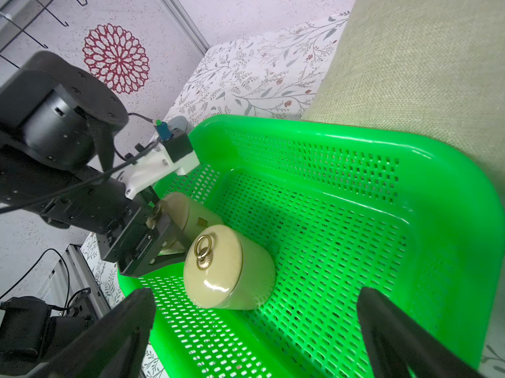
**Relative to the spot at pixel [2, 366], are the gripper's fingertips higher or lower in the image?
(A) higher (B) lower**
A

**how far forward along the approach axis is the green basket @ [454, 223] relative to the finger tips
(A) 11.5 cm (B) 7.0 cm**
B

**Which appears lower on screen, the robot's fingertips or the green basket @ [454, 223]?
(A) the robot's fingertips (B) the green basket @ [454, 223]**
A

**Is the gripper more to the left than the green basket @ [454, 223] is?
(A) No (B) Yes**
B

